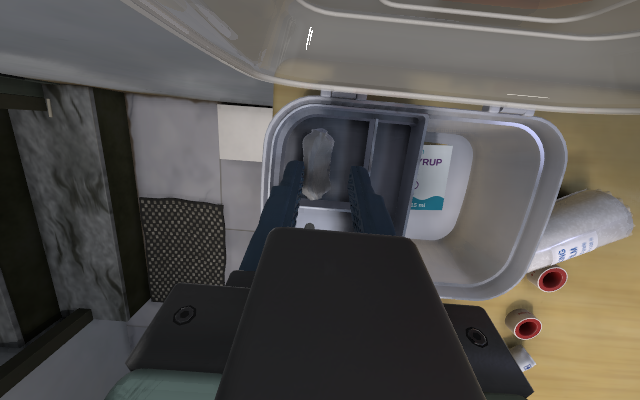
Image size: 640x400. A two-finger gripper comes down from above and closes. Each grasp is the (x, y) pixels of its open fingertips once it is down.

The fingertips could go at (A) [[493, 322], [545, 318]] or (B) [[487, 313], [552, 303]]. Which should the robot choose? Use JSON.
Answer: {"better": "A", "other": "slips"}

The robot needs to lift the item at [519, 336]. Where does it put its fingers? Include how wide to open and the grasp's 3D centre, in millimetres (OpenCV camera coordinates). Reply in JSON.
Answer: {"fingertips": [[501, 333], [538, 307]], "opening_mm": 55, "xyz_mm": [253, 154, 310]}

